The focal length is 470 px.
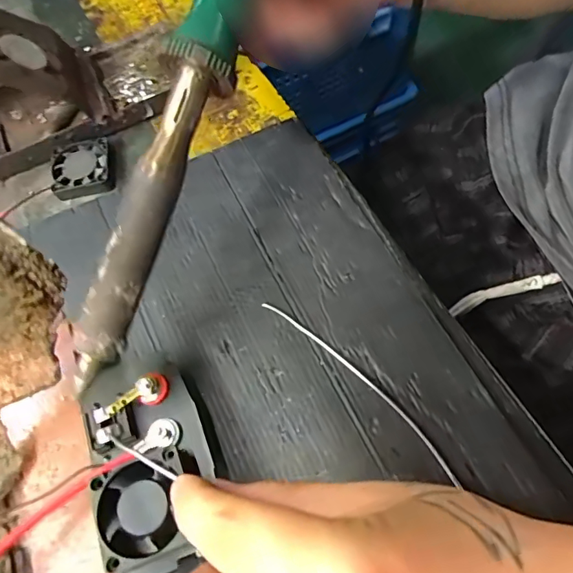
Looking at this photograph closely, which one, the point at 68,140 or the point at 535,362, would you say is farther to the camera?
the point at 535,362

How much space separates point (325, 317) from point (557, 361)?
206mm

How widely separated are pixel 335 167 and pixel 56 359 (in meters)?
0.201

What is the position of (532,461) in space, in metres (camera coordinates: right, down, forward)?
(0.119, 0.084, 0.228)

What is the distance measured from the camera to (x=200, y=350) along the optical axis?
0.878 ft

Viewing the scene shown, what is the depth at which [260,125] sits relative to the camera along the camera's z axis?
1.114 feet

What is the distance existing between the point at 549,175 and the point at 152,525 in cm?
36.5

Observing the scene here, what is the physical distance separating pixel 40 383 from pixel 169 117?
0.143 metres

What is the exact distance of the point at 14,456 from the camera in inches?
8.85

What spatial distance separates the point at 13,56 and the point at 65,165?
7.0 cm

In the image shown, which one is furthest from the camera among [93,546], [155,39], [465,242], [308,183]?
[465,242]

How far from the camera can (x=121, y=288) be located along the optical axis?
0.186 m

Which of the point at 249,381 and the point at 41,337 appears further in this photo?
the point at 249,381

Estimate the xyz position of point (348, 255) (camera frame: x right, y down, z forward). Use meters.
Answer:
(0.037, -0.019, 0.284)

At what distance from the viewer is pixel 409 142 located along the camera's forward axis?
1.500ft

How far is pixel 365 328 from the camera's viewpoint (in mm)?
262

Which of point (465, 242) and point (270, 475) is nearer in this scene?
point (270, 475)

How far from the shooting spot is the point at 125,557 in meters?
0.191

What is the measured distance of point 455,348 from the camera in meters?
0.255

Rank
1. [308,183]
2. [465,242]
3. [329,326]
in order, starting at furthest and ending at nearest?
[465,242] → [308,183] → [329,326]

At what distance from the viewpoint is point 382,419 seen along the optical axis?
24.2cm

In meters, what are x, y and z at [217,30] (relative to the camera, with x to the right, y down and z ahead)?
(-0.028, -0.105, 0.193)

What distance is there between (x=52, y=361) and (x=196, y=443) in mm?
82
